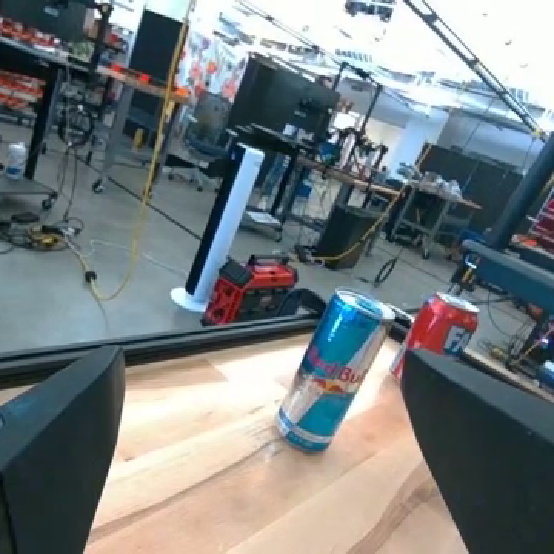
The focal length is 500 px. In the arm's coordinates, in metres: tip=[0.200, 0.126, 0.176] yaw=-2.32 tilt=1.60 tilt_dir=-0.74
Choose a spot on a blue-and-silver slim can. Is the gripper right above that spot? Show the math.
Blue-and-silver slim can: at (357, 320)
Going straight down, the gripper lands: below the image
Offset right in the image ~ 0.120 m
Offset up in the image ~ 0.253 m
Image right, in the arm's axes = (cos(yaw), sin(yaw)) = (cos(-2.32), sin(-2.32)) = (-0.681, -0.732)
Image up, in the arm's axes = (-sin(yaw), cos(yaw)) = (0.732, -0.681)
Move = offset right * image right + offset up * image up = 0.120 * (-0.681, -0.732) + 0.253 * (0.732, -0.681) = (0.103, -0.260) m
Goal = tip + move = (0.200, 0.126) + (0.103, -0.260) = (0.303, -0.134) m
Distance to move = sqrt(0.103**2 + (-0.260)**2) = 0.280 m
Lined up (within 0.02 m)? 0.280 >= 0.02, so no
